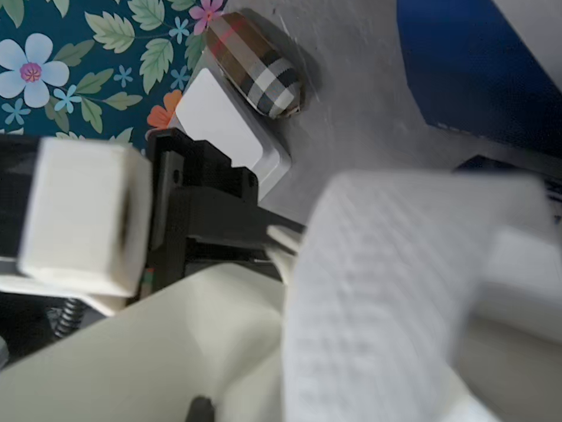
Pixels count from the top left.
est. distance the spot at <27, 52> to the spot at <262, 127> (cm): 30
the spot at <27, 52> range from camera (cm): 43
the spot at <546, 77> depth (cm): 22
